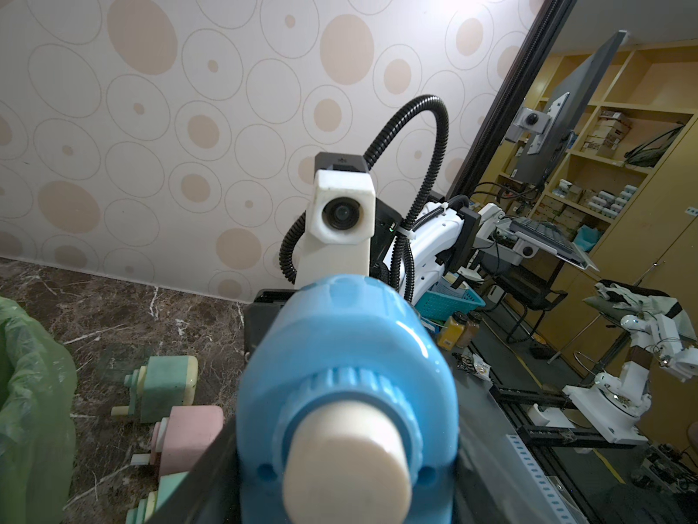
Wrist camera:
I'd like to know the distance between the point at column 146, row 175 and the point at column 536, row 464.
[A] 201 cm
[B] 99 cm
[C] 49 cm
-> B
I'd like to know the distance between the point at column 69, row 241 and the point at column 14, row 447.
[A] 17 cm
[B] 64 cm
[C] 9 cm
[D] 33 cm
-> B
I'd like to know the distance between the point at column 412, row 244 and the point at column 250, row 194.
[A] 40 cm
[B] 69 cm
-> A
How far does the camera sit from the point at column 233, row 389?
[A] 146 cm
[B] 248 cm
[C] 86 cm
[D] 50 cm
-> D
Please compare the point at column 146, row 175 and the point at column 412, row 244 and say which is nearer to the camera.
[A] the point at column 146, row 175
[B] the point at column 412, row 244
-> B
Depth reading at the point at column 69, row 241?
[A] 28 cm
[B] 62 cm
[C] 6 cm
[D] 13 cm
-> B
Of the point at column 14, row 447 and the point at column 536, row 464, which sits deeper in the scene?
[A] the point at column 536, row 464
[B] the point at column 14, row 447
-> A
